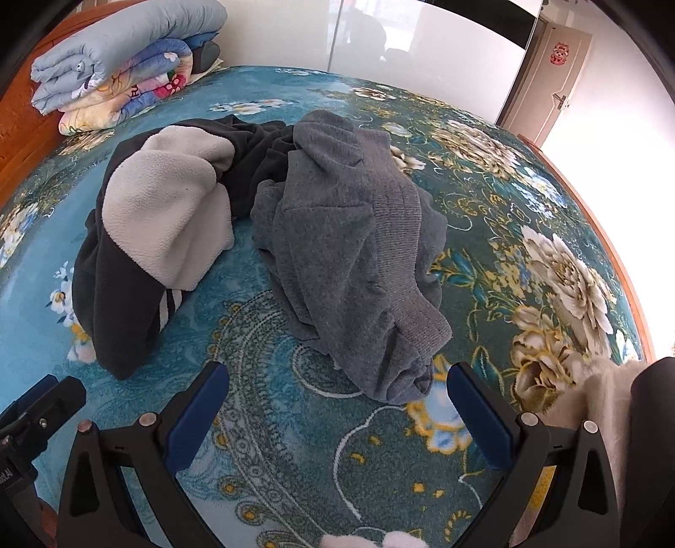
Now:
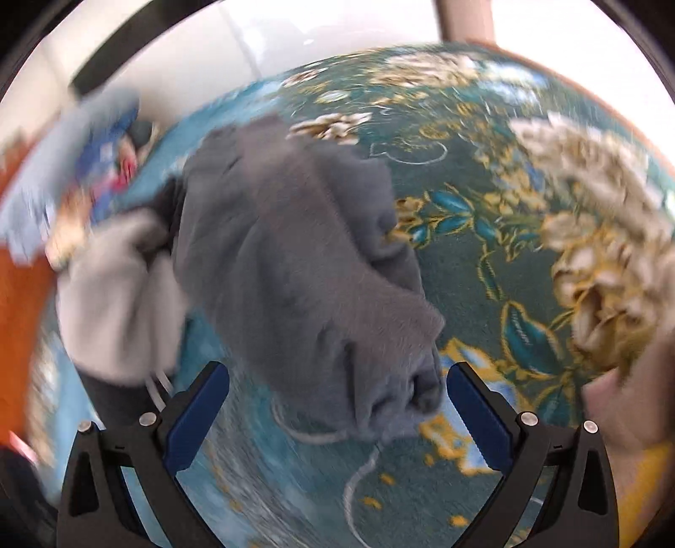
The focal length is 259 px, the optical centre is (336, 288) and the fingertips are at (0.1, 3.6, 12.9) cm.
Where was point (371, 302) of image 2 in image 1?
[415, 305]
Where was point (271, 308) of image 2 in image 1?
[356, 280]
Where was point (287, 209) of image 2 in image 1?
[394, 221]
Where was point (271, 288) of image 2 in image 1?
[363, 267]
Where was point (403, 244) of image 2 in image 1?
[435, 278]
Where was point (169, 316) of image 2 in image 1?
[212, 242]
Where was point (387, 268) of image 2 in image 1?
[420, 289]
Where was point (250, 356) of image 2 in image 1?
[319, 306]
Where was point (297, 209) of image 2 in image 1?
[399, 224]
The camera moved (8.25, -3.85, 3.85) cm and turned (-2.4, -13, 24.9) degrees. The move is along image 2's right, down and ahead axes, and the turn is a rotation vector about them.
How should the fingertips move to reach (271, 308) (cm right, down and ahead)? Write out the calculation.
Same point in image 1: (356, 280)
Lens distortion: small
Without the rotation = (356, 280) rotated by (2.4, 13, -24.9) degrees = (407, 248)
Parallax in x = 407 − 271 = 136 px
Pixels from centre = 407 − 336 = 71 px
Depth = (focal length × move right − pixels from centre × move ahead) / parallax = (259 × 8.25 − 71 × 3.85) / 136 = (2136.75 − 273.35) / 136 = 1863.4 / 136 = 13.7 cm
Right of the camera = (x − centre x) × depth / focal length = (271 − 336) × 13.7 / 259 = -3.4 cm
Down from the camera = (y − centre y) × depth / focal length = (308 − 288) × 13.7 / 259 = 1.1 cm
From the fingertips = (right, down, depth) − fingertips = (-3.4, 1.1, 13.7) − (0.1, 3.6, 12.9) = (-3.5, -2.5, 0.8) cm
Between the fingers? no
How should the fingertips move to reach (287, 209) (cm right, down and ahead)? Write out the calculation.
Same point in image 1: (394, 221)
Lens distortion: small
Without the rotation = (394, 221) rotated by (2.4, 13, -24.9) degrees = (419, 172)
Parallax in x = 419 − 287 = 132 px
Pixels from centre = 419 − 336 = 83 px
Depth = (focal length × move right − pixels from centre × move ahead) / parallax = (259 × 8.25 − 83 × 3.85) / 132 = (2136.75 − 319.55) / 132 = 1817.2 / 132 = 13.8 cm
Right of the camera ≈ -2.7 cm
Down from the camera ≈ -4.4 cm
From the fingertips = (right, down, depth) − fingertips = (-2.7, -4.4, 13.8) − (0.1, 3.6, 12.9) = (-2.8, -8.0, 0.9) cm
Between the fingers? no
